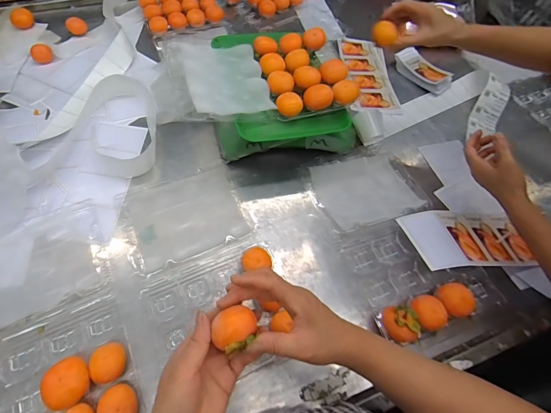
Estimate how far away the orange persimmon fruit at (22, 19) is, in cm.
85.8
